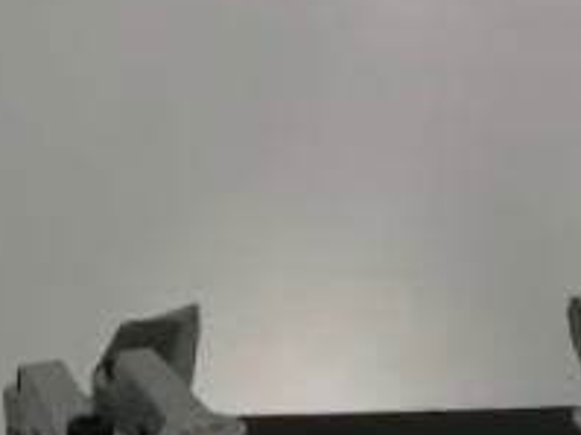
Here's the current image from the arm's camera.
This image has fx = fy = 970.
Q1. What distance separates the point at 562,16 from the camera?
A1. approximately 45.0 cm

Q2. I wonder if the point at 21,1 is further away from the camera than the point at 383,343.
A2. yep

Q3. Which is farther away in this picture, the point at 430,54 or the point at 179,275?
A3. the point at 430,54

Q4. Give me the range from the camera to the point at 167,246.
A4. approximately 32.5 cm

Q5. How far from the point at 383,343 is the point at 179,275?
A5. approximately 6.9 cm

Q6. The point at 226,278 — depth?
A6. approximately 31.5 cm

